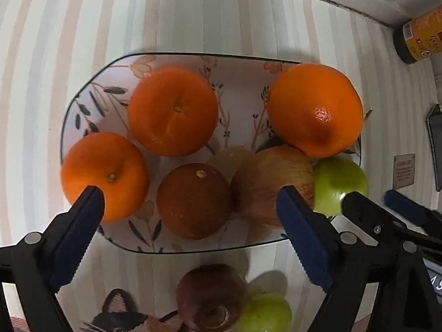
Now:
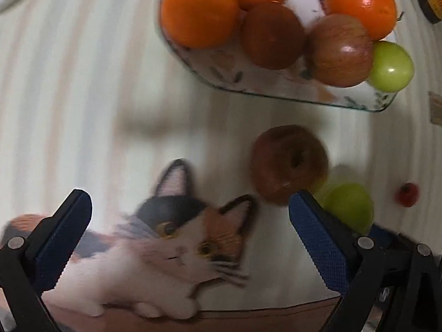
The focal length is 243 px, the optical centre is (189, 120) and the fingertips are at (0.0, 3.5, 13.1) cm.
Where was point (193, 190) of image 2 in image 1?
[133, 308]
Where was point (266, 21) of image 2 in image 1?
[178, 195]
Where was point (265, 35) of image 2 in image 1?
[178, 210]
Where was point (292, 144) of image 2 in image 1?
[211, 299]
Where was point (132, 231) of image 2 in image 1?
out of view
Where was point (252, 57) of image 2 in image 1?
[168, 226]
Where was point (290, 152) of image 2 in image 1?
[207, 307]
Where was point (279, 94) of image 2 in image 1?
[202, 248]
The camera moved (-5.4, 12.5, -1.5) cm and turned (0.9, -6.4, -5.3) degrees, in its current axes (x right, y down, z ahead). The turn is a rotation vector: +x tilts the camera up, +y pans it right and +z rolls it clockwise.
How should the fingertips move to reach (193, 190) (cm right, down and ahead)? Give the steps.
Match in image 1: (133, 308)
Lens distortion: too large to triangulate
Depth ≈ 20.1 cm
Right of the camera ≈ 0.4 cm
Down from the camera ≈ 6.0 cm
Offset = (right, down, depth) - fingertips = (0.4, 6.0, 20.1) - (0.0, 3.5, 13.1) = (0.4, 2.5, 7.0) cm
Between the fingers? no
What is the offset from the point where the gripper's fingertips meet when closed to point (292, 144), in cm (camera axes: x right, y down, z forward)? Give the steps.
Match in image 1: (211, 299)
Lens distortion: too large to triangulate
Depth ≈ 15.6 cm
Right of the camera ≈ 7.1 cm
Down from the camera ≈ 1.7 cm
Offset = (right, down, depth) - fingertips = (7.1, 1.7, 15.6) - (0.0, 3.5, 13.1) = (7.1, -1.8, 2.5) cm
Between the fingers? no
